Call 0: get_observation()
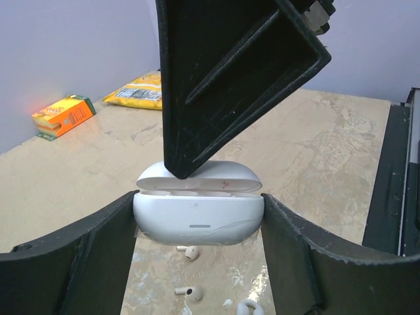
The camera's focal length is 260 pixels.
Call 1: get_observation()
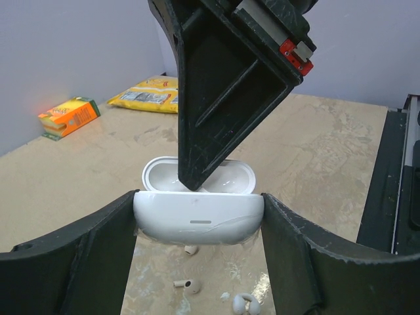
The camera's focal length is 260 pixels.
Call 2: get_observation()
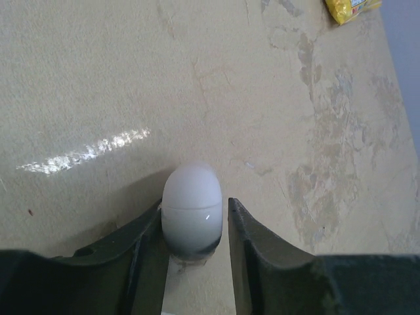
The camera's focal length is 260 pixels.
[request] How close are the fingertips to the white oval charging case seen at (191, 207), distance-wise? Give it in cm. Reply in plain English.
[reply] Measured at the fingertips, my distance to the white oval charging case seen at (191, 207) is 3.8 centimetres.
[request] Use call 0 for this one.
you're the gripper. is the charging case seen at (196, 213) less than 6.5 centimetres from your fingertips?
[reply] Yep.
